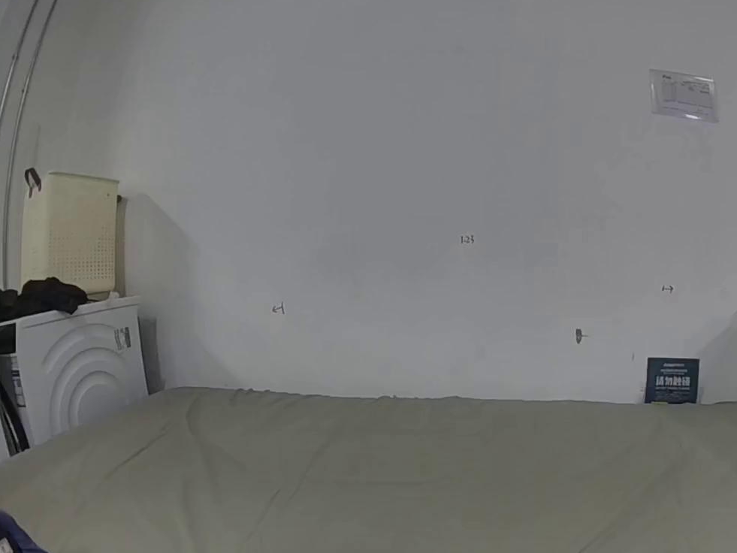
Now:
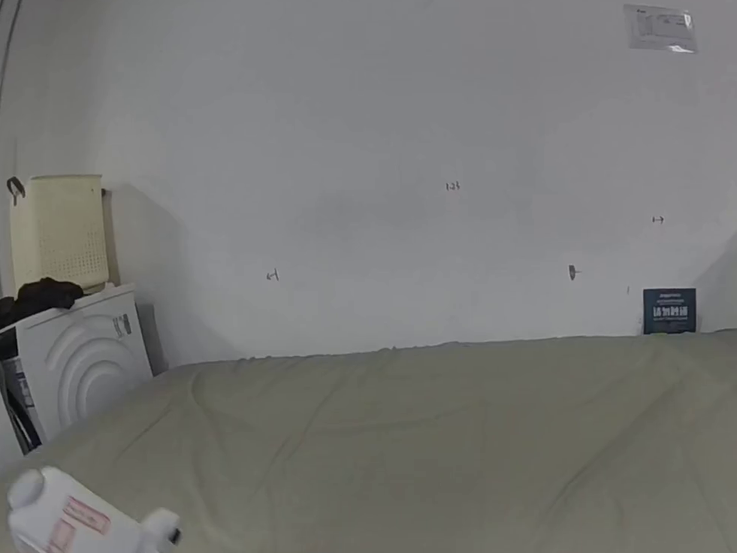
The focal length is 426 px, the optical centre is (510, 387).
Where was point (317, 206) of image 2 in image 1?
[330, 245]
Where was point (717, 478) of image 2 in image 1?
out of view
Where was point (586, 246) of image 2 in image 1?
[594, 310]
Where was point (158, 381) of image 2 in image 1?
[154, 400]
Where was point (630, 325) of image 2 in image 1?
[632, 393]
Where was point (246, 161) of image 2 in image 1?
[264, 190]
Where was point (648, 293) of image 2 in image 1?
[652, 361]
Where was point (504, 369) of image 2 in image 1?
[505, 431]
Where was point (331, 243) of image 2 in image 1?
[341, 283]
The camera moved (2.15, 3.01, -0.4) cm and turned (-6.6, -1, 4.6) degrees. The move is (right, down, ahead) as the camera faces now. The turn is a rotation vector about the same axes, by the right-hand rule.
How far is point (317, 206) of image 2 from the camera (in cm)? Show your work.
In image 1: (330, 245)
Lens distortion: too large to triangulate
Depth by eye ≈ 117.5 cm
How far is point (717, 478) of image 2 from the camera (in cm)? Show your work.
In image 1: out of view, so can't triangulate
Depth by eye ≈ 49.8 cm
